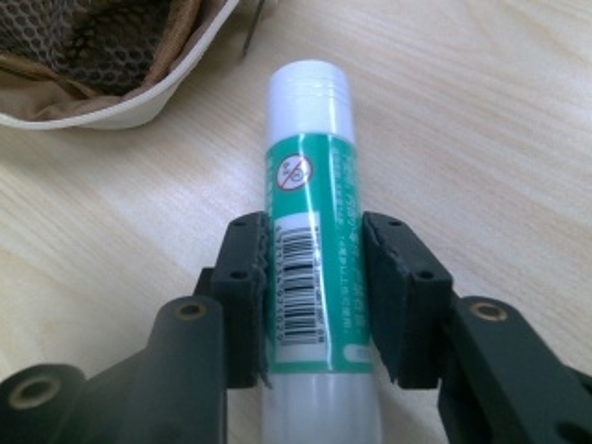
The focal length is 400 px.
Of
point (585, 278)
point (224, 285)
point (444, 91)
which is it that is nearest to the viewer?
point (224, 285)

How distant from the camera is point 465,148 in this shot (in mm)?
132

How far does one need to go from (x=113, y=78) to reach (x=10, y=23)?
40mm

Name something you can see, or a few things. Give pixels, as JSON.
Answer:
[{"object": "green-and-white glue stick", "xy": [313, 250]}]

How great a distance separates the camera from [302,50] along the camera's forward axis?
5.95 inches

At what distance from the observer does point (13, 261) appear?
0.12 metres

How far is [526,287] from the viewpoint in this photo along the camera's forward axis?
0.373 feet

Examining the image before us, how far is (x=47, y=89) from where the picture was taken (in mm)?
123

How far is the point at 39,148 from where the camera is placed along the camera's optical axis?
0.14 m

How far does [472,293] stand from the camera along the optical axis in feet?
0.37

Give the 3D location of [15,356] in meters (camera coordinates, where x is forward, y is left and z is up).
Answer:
(0.108, 0.078, -0.037)

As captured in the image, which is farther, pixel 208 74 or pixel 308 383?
pixel 208 74

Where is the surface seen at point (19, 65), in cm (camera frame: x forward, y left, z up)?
(13.9, 9.9, 5.6)

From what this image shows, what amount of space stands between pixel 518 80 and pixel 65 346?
0.17 m

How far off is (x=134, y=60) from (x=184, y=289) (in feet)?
0.23

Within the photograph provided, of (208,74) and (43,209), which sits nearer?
(43,209)

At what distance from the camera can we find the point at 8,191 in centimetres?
12.8

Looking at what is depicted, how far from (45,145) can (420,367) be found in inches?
5.37
